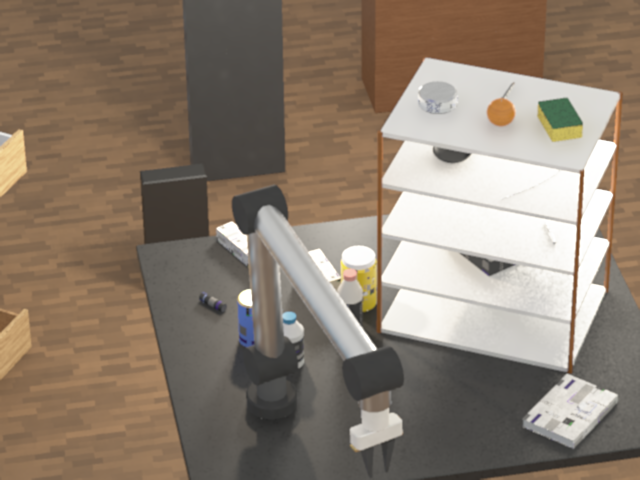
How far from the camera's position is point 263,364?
5344mm

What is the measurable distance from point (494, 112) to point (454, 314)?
1.901 ft

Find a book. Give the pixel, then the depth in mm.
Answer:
(570, 411), 5403 mm

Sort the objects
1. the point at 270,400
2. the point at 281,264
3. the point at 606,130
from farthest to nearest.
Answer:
the point at 606,130
the point at 270,400
the point at 281,264

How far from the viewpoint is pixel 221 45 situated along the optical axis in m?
7.218

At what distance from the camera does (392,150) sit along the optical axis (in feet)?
24.979

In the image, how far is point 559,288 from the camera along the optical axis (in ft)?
18.228

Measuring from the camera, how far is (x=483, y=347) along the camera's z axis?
5.602 meters

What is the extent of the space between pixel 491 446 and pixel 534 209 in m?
0.514

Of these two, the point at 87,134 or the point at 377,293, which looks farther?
the point at 87,134

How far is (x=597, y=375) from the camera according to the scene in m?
5.535

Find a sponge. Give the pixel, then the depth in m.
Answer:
(560, 119), 5.311 m

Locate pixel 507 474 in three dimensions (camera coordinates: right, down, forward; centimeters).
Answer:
(39.7, 49.7, 530.9)

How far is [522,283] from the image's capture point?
18.281 ft

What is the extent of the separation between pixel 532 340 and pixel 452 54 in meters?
2.231

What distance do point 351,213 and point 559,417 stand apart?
205.9 centimetres

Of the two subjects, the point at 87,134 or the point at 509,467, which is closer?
the point at 509,467

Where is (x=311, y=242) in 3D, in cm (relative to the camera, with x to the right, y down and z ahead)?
(-2.0, 0.6, 594.9)

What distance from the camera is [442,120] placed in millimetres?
5384
